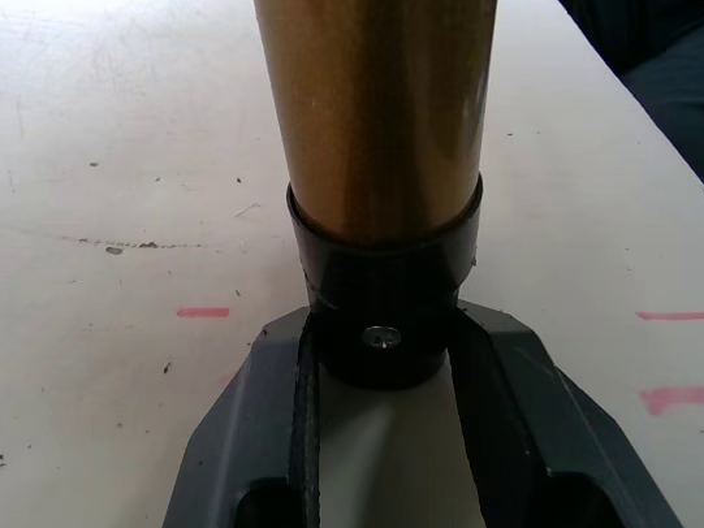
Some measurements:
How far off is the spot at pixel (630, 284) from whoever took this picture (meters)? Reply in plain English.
The spot at pixel (630, 284) has a depth from the camera of 0.123 meters.

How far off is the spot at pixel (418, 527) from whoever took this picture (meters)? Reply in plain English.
The spot at pixel (418, 527) has a depth from the camera of 0.083 meters.

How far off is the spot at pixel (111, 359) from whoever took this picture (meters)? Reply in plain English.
The spot at pixel (111, 359) has a depth from the camera of 0.101 meters.

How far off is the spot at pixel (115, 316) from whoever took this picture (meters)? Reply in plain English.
The spot at pixel (115, 316) has a depth from the camera of 0.108 meters.

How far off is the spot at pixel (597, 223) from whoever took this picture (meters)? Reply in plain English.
The spot at pixel (597, 223) has a depth from the camera of 0.138 meters.

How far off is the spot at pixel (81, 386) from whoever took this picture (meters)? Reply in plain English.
The spot at pixel (81, 386) has a depth from the camera of 0.097 meters.

